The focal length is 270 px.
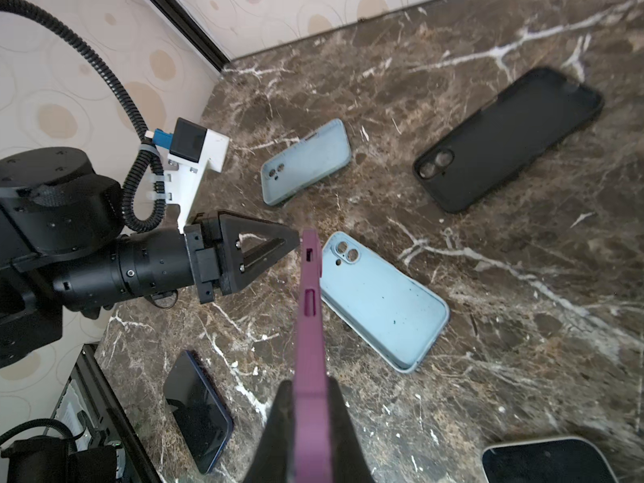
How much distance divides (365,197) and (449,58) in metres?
0.186

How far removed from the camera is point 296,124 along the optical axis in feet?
1.452

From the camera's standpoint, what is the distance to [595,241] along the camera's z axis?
215 millimetres

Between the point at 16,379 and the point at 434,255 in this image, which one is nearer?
the point at 434,255

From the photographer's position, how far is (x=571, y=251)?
0.723ft

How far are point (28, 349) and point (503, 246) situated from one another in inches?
15.34

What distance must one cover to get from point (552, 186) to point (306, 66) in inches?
16.21

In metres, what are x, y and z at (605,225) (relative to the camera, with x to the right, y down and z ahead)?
(0.215, -0.012, 0.215)

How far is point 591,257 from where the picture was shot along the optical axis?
214 millimetres

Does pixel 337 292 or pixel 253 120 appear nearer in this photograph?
pixel 337 292

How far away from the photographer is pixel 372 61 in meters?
0.397

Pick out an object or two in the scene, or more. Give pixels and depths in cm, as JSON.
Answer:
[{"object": "phone", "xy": [310, 293], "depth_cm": 9.4}]

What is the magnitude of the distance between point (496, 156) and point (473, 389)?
0.651 ft

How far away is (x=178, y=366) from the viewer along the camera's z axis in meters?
0.402

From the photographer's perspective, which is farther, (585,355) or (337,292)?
(337,292)

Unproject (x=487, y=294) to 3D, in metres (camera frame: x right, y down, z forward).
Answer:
(0.142, 0.042, 0.240)

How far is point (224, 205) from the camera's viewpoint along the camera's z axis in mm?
480

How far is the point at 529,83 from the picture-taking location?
27.2 cm
